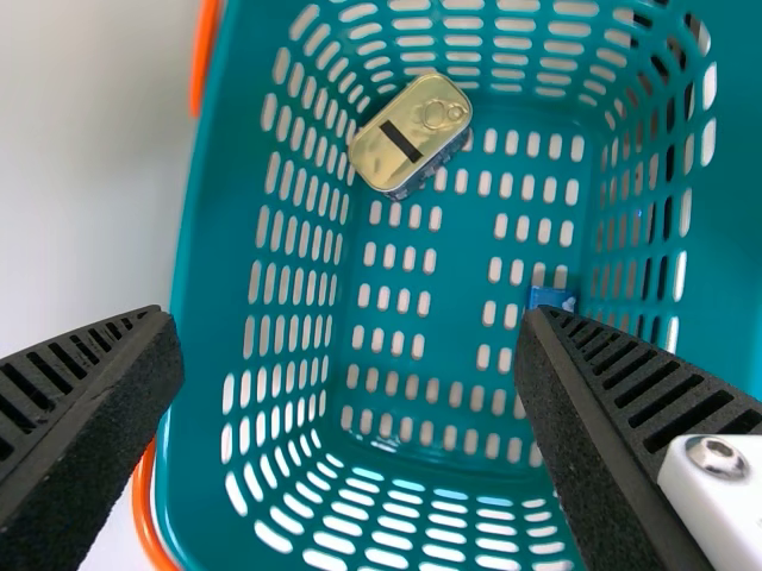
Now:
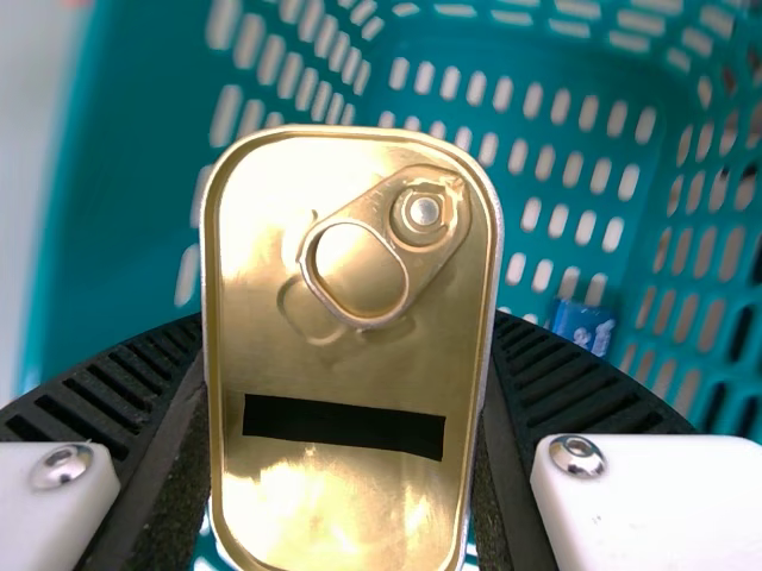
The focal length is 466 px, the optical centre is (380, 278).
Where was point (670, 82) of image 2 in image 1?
[587, 115]
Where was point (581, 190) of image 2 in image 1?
[537, 202]
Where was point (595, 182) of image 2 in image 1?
[547, 195]
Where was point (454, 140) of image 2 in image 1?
[435, 179]
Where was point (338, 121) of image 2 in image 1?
[345, 173]
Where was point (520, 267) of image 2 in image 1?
[498, 268]
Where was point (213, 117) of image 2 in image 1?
[265, 173]
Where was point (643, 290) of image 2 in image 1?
[592, 270]
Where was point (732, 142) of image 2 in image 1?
[629, 151]
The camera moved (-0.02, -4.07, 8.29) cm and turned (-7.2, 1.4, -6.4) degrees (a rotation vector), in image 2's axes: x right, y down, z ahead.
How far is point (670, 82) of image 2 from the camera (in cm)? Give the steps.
Match in image 1: (587, 115)
Lens distortion: small
Corrected for the turn = (587, 115) rotated by (7.2, -1.4, 6.4) degrees = (604, 73)
Disparity in x = 604 − 670 = -66 px
Pixels from centre = 604 − 380 = 224 px
Depth = (focal length × move right − pixels from centre × move ahead) / disparity = (466 × (-0.02) − 224 × 8.29) / (-66) = (-9.32 − 1856.96) / (-66) = -1866.28 / (-66) = 28.3 cm
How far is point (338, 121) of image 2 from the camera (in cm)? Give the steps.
Match in image 1: (345, 173)
Lens distortion: small
Corrected for the turn = (345, 173) rotated by (7.2, -1.4, 6.4) degrees = (348, 105)
Disparity in y = 105 − 121 = -16 px
Pixels from centre = 105 − 278 = -173 px
Depth = (focal length × move down − pixels from centre × move ahead) / disparity = (466 × (-4.07) − (-173) × 8.29) / (-16) = (-1896.62 − (-1434.17)) / (-16) = -462.45 / (-16) = 28.9 cm
